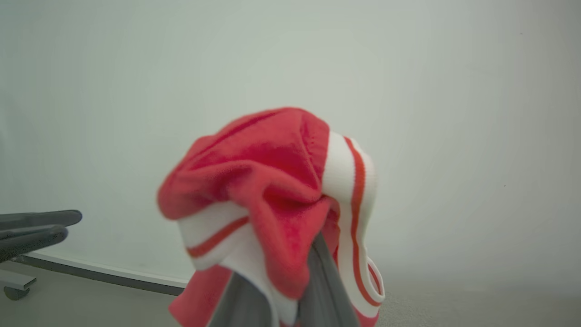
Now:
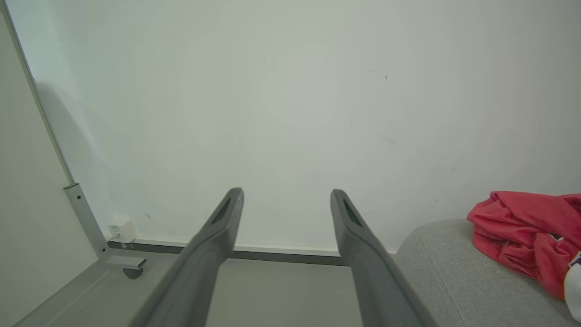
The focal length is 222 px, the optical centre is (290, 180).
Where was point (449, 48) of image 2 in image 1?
[373, 133]
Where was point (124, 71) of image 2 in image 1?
[66, 79]
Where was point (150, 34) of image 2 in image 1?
[104, 52]
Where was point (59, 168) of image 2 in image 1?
out of view
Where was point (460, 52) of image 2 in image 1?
[381, 138]
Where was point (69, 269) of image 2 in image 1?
out of view
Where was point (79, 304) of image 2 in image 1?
out of view
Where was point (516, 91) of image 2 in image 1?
[422, 177]
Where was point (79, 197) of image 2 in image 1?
out of view
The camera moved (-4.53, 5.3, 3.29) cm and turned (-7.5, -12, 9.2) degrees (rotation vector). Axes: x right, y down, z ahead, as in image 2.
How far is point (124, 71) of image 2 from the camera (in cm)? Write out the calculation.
Match in image 1: (66, 79)
Lens distortion: too large to triangulate
Depth ≈ 67.3 cm
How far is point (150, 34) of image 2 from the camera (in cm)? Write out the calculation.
Match in image 1: (104, 52)
Lens distortion: too large to triangulate
Depth ≈ 61.0 cm
